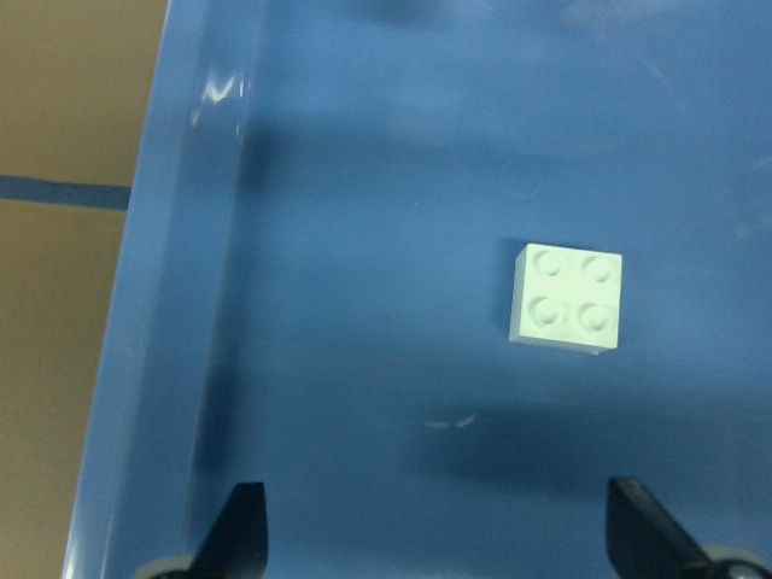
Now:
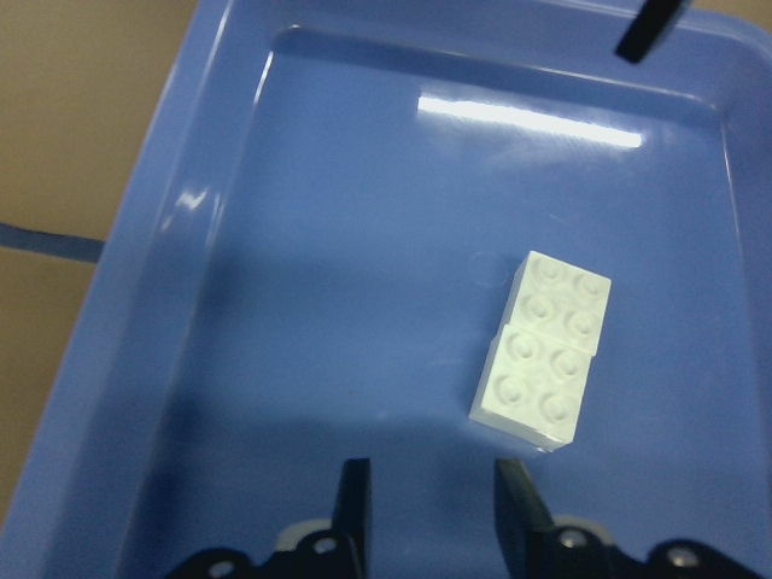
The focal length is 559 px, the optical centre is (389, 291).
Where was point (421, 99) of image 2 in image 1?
out of view
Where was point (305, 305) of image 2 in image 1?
[333, 234]
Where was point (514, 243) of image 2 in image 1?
[549, 143]
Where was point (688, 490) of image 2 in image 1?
[735, 392]
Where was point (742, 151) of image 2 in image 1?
out of view
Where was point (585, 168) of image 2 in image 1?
[630, 45]
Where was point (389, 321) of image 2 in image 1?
[419, 243]
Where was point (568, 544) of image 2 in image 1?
on the gripper
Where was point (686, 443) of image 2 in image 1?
[736, 345]
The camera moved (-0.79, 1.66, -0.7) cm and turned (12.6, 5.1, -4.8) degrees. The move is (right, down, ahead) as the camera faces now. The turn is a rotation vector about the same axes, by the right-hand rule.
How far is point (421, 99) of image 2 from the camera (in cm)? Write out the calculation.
Match in image 1: out of view, so can't triangulate
Depth by eye ≈ 25.9 cm
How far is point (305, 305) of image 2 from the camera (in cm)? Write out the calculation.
Match in image 1: (333, 234)
Lens distortion: small
Without the rotation = (333, 234) rotated by (-12.6, -5.1, 4.8) degrees = (282, 351)
Shift in y = 351 - 305 = 46 px
Pixels from centre = 351 - 291 = 60 px
Depth = (focal length × move down - pixels from centre × move ahead) / shift = (559 × 1.66 - 60 × (-0.7)) / 46 = (927.94 - (-42)) / 46 = 969.94 / 46 = 21.1 cm
